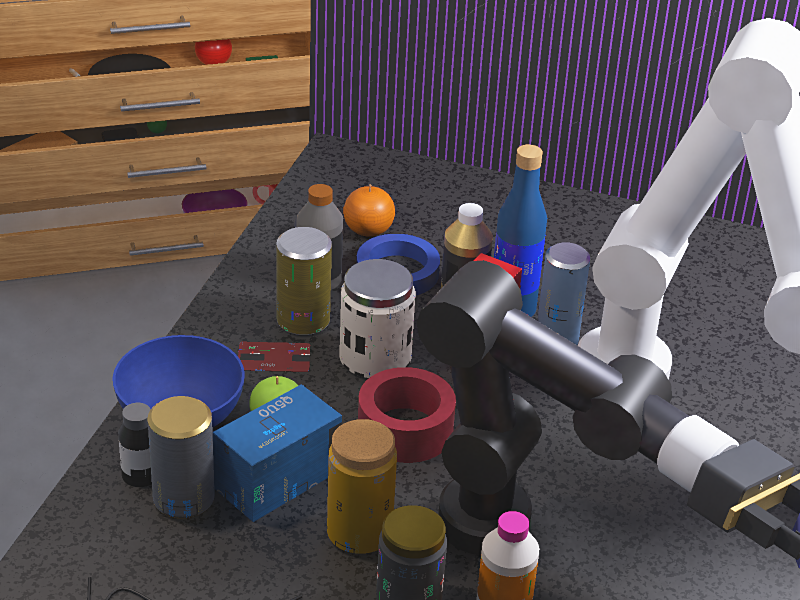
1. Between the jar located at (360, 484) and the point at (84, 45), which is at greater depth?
The point at (84, 45)
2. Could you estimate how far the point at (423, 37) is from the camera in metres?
2.20 meters
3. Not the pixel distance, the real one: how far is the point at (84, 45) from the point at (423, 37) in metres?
1.02 meters
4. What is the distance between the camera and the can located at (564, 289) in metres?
1.90 meters
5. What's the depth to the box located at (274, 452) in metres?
1.68 meters
